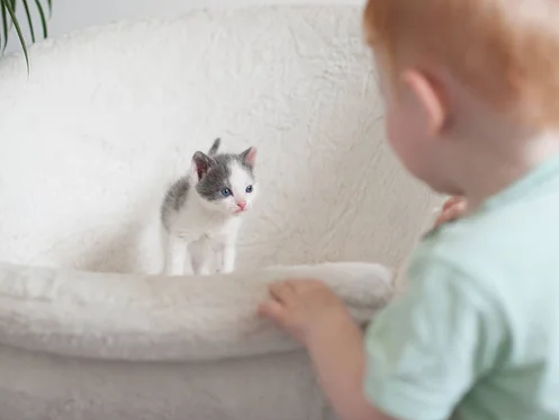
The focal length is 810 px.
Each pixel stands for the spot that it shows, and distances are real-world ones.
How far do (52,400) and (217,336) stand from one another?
0.16 m

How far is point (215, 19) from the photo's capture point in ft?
3.73

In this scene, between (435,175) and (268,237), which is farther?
(268,237)

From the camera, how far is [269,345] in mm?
605

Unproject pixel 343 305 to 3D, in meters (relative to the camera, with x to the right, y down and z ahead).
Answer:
(0.05, 0.07, 0.61)

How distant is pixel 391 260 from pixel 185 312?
17.5 inches

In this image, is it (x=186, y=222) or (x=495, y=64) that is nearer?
(x=495, y=64)

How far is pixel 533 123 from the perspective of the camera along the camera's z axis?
0.51m

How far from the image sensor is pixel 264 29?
113cm

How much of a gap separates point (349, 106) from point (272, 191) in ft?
0.52

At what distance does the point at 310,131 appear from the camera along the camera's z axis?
3.68ft

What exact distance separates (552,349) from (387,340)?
0.36 ft

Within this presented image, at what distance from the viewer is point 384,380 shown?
1.70ft

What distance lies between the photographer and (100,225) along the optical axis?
1.05 metres

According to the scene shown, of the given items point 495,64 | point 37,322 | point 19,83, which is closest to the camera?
point 495,64

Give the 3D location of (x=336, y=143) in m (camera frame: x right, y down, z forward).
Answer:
(0.08, -0.09, 1.11)

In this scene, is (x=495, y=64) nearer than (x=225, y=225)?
Yes

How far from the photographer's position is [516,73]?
19.3 inches

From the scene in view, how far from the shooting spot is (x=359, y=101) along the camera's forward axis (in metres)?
1.10

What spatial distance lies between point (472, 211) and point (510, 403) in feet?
0.45

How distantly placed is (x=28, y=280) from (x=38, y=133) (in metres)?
0.41

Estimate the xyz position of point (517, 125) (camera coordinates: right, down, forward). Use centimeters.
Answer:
(15, -5, 51)

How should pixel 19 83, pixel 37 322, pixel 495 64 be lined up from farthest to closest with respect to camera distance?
pixel 19 83 → pixel 37 322 → pixel 495 64
